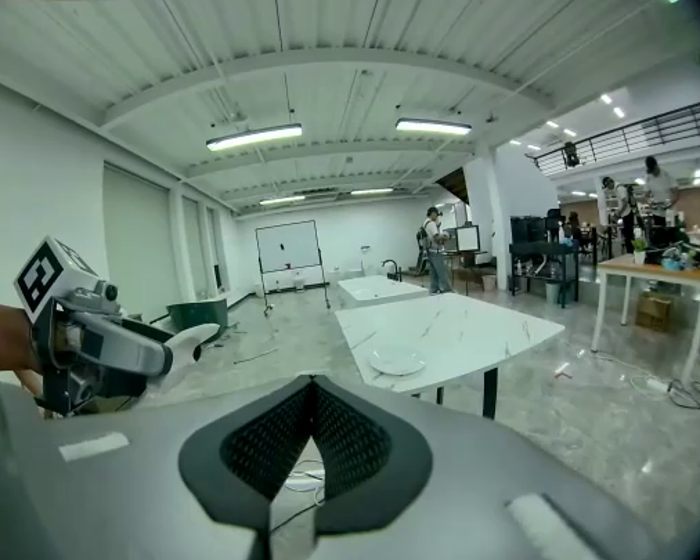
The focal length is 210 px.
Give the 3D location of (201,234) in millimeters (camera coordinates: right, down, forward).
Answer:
(-3273, -1024, 3851)

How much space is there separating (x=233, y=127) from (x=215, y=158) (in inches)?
39.30

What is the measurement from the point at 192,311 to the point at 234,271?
2.456 metres

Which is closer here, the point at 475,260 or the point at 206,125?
the point at 206,125

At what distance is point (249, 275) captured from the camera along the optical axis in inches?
190.73

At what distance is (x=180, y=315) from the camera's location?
2.379 metres

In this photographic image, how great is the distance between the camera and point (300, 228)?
406.4 centimetres

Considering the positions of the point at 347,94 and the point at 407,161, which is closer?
the point at 347,94

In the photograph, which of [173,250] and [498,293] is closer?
[173,250]

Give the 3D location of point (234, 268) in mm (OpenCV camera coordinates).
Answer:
(-2894, -276, 4733)

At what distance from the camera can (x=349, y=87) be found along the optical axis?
1.945 metres

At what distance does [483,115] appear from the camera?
2.644m

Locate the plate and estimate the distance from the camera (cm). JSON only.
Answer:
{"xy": [397, 360], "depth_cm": 57.2}

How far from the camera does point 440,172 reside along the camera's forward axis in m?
5.075

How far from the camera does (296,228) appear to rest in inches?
159.43

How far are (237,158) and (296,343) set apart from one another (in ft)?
10.687

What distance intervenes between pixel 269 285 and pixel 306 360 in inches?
122.43

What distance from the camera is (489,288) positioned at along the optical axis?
12.832ft
